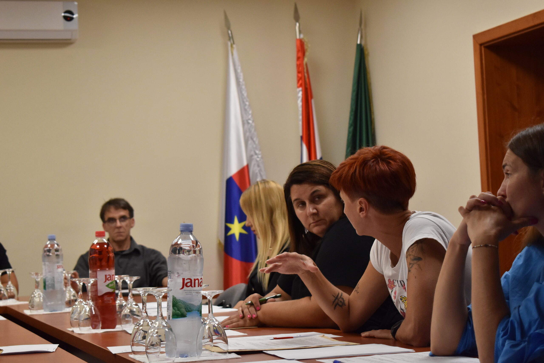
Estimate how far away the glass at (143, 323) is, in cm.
310.7
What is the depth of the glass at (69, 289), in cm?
565.7
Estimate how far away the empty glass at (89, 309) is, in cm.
408.8
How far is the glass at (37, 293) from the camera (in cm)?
521.2
